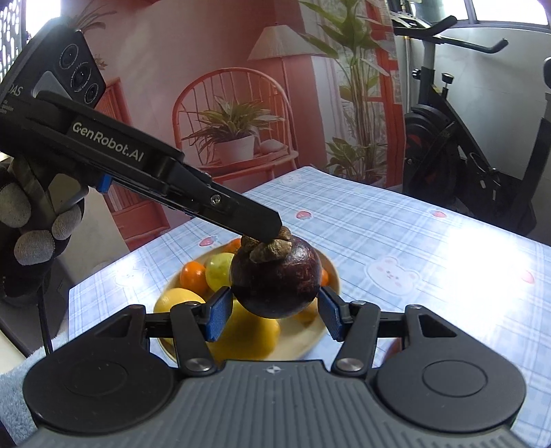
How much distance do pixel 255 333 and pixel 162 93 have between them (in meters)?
0.778

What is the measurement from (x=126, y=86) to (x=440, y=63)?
1.353 m

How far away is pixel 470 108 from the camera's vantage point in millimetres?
826

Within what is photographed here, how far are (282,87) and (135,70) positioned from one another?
0.483 metres

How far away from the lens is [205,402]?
0.045m

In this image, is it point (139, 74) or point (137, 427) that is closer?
point (137, 427)

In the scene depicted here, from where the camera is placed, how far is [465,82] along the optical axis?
78.9 cm

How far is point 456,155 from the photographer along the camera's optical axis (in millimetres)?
789

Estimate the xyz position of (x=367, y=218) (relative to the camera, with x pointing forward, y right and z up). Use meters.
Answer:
(0.366, 0.142, 0.019)

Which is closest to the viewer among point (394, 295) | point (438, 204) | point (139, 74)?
point (394, 295)

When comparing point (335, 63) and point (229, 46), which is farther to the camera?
point (335, 63)

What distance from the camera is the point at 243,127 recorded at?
2.610ft

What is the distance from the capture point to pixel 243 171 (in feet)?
2.842

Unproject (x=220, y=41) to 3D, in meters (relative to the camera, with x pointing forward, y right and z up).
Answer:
(0.638, -0.160, 0.591)

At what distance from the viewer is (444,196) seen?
0.918 meters

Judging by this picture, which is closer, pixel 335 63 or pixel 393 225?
pixel 393 225

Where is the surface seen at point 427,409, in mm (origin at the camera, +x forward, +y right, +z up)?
(37, 33, -37)

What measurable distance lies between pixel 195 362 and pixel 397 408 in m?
0.050

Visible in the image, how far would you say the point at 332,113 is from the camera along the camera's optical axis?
2.756ft

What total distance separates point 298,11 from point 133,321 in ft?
3.135

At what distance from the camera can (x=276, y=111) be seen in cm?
79.5

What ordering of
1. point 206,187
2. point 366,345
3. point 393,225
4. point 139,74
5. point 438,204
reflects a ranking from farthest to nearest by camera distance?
point 438,204, point 139,74, point 393,225, point 206,187, point 366,345

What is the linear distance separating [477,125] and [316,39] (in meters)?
0.815
